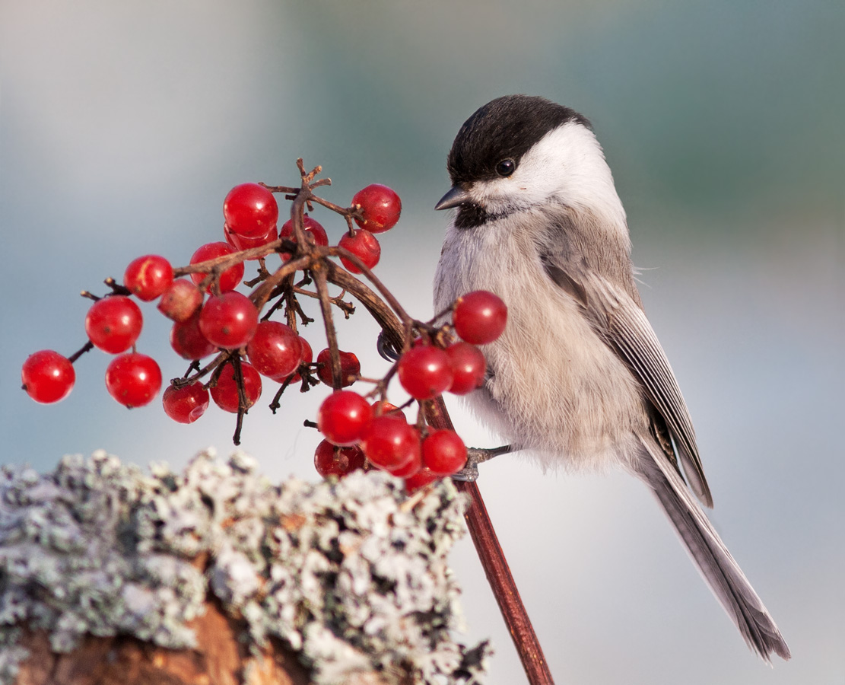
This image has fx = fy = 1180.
<question>Please tell me the depth of the chickadee as seen from the camera.
A: 11.0 cm
B: 40.6 cm
C: 21.2 cm</question>
<answer>C</answer>
<question>What's the biggest dimension of the chickadee?
A: 11.4 cm
B: 5.3 cm</question>
<answer>A</answer>
